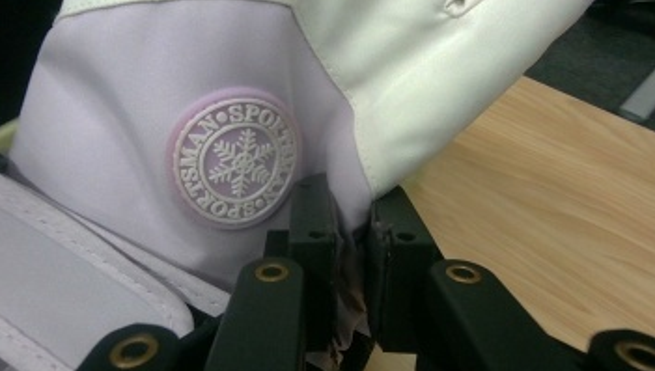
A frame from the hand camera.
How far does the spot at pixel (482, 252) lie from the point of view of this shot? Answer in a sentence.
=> The distance from the camera to the spot at pixel (482, 252) is 28.6 centimetres.
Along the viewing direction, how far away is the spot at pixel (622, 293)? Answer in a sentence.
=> The depth at the spot at pixel (622, 293) is 26.9 centimetres.
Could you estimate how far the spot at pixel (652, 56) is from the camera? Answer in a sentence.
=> Relative to the camera, the spot at pixel (652, 56) sits at a depth of 137.0 centimetres.
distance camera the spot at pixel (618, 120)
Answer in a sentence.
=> The spot at pixel (618, 120) appears at a camera distance of 36.1 centimetres.
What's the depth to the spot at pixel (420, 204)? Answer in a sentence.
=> In camera coordinates, the spot at pixel (420, 204) has a depth of 31.0 centimetres.
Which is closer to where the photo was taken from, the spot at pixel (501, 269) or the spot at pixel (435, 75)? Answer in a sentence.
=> Comparing how far the spot at pixel (501, 269) and the spot at pixel (435, 75) are from the camera, the nearer is the spot at pixel (435, 75).
